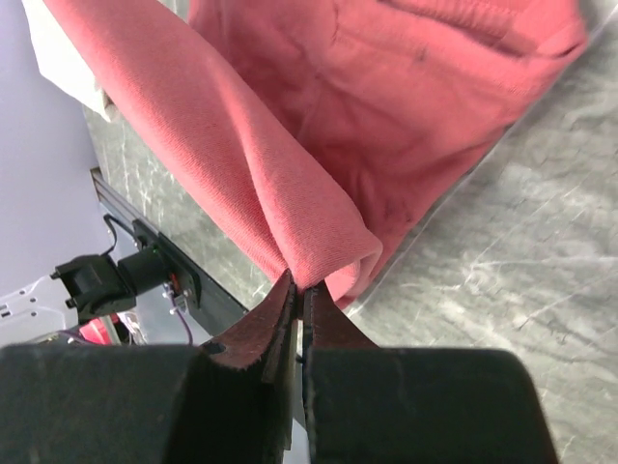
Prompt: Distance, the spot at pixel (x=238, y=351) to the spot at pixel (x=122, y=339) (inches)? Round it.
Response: Looks like 64 in.

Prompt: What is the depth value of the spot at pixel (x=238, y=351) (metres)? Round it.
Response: Close to 0.07 m.

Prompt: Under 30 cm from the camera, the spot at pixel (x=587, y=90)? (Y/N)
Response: Y

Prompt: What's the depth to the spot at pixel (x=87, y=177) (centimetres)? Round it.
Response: 75 cm from the camera.

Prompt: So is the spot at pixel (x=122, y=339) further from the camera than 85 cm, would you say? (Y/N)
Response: Y

